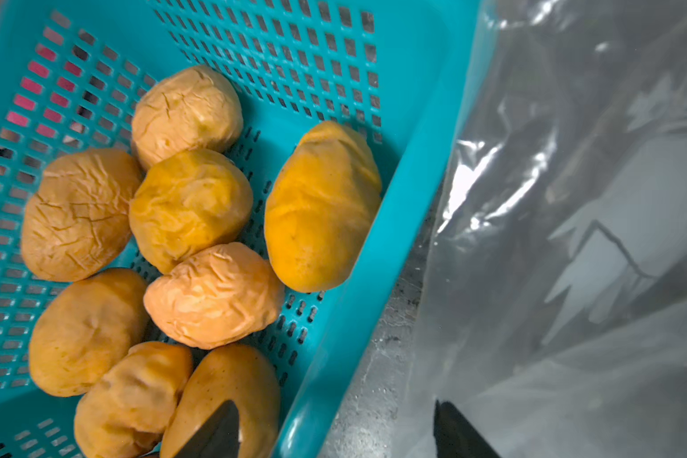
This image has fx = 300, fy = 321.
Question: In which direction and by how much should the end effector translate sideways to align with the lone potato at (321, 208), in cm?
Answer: Approximately 1 cm to the left.

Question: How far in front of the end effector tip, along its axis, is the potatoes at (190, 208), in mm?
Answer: 101 mm or so.

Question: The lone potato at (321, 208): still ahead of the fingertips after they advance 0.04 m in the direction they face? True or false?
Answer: true

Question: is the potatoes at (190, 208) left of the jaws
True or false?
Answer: true

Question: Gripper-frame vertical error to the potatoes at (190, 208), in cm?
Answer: The gripper should go 3 cm up.

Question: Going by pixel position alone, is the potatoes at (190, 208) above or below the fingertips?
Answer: In the image, the potatoes at (190, 208) is above the fingertips.

